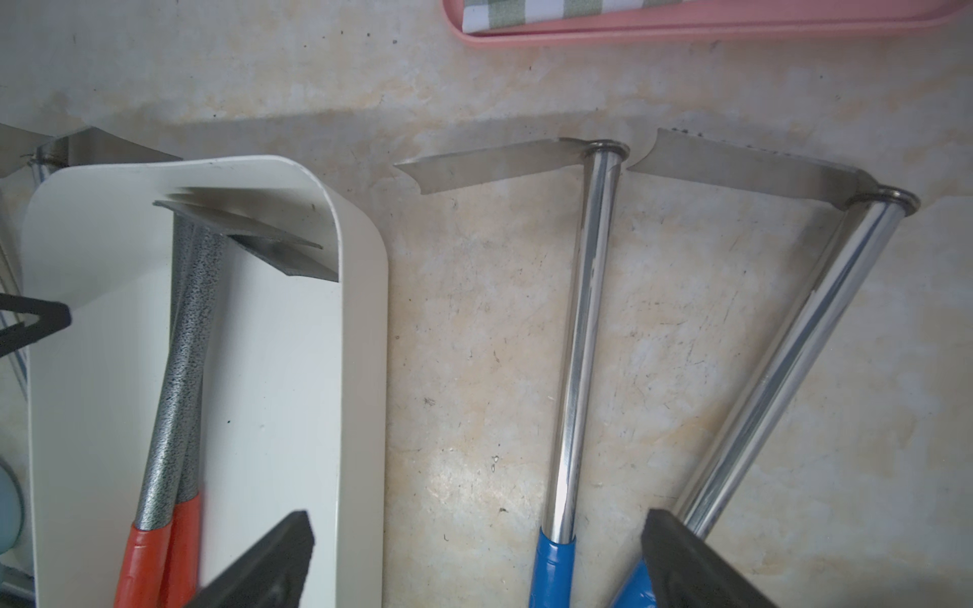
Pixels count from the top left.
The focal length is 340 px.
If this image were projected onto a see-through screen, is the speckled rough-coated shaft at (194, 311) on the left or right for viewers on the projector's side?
Left
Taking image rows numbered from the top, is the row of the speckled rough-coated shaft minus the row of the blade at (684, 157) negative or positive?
Positive
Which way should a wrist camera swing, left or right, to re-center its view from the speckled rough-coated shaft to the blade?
Right
